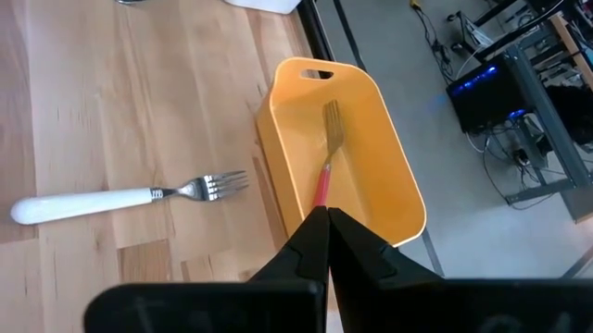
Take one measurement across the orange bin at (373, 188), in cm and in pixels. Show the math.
Real size ≈ 15.1 cm
Edge pixels: (270, 172), (397, 136)
Apparent size = √((397 - 270)² + (172 - 136)²) = 132 px
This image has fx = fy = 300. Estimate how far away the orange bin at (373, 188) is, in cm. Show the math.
Distance = focal length · real size / apparent size = 300 · 15.1 / 132 = 34.3 cm
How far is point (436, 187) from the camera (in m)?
2.059
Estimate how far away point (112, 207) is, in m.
0.231
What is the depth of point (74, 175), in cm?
23.0
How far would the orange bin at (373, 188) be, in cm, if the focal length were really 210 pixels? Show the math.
Distance = focal length · real size / apparent size = 210 · 15.1 / 132 = 24.0 cm
